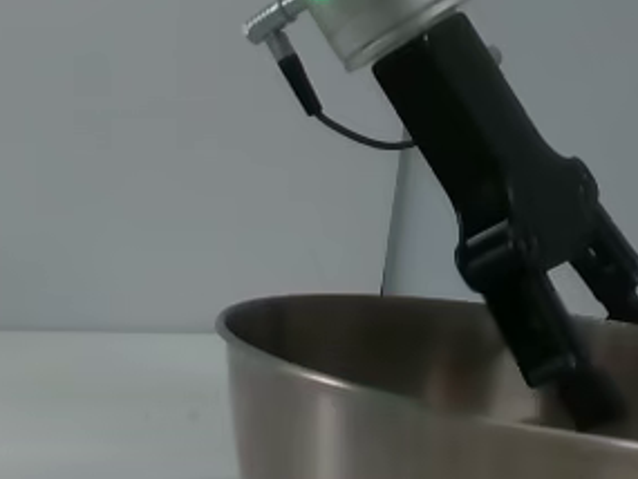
> the depth at the spot at pixel column 54, row 63?
Approximately 78 centimeters
> how far away is the spot at pixel column 88, row 386 from the camera in this shot
Approximately 74 centimeters
> Need depth of the spot at pixel column 99, row 139 from the camera.
Approximately 80 centimeters
> From this vantage point, how far off is the spot at pixel column 130, row 97?
Approximately 81 centimeters
> Along the viewing direction, how far away is the spot at pixel column 213, row 180?
Approximately 84 centimeters
> How far does the camera sit from the spot at pixel column 36, row 74?
Approximately 78 centimeters
